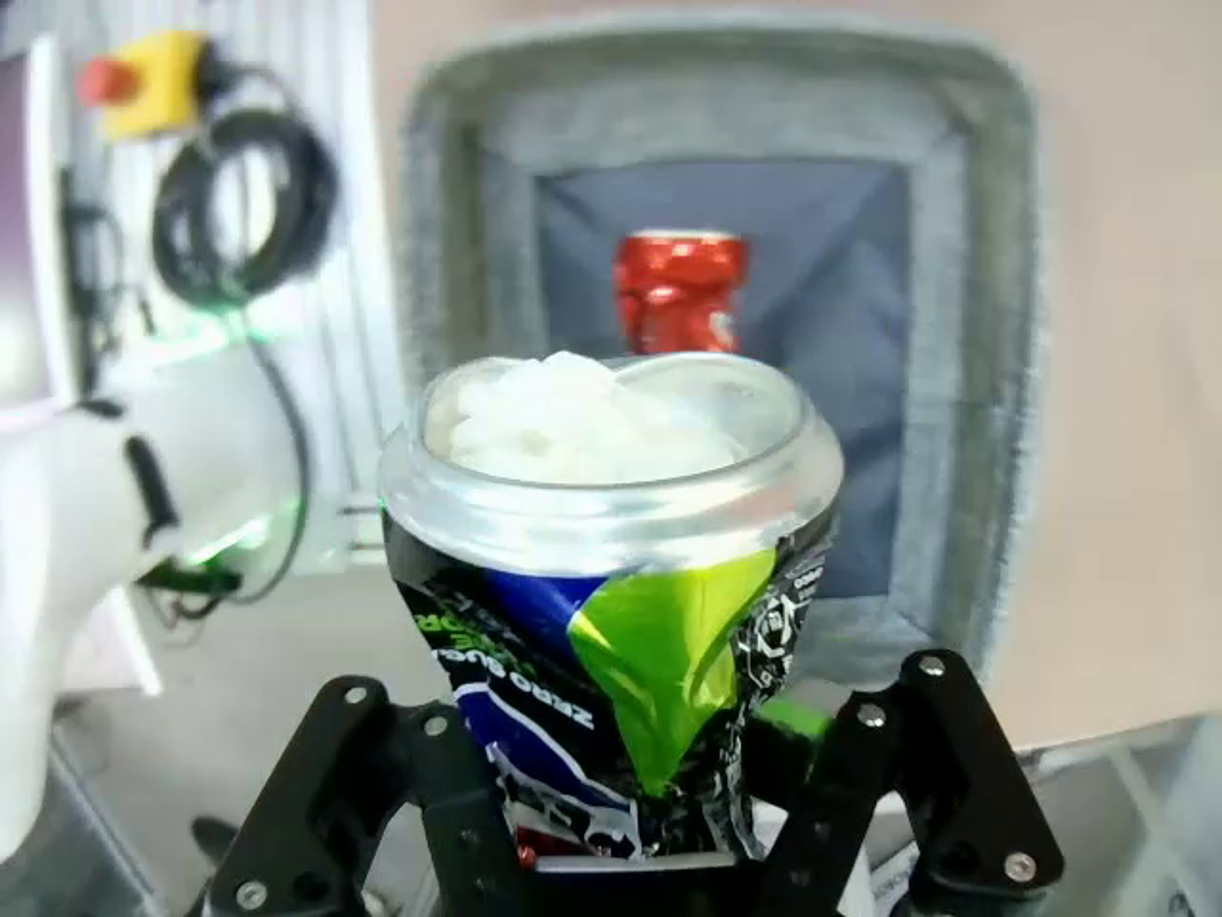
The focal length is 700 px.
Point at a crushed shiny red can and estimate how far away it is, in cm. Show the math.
Pixel: (680, 277)
Edges: (617, 291), (736, 291)
Size in pixels = 736 - 617 = 119 px
True size ≈ 4.4 cm
Depth = focal length · true size / size in pixels = 700 · 4.4 / 119 = 25.9 cm
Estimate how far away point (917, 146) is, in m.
0.250
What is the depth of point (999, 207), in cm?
22.1
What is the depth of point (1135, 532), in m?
0.297
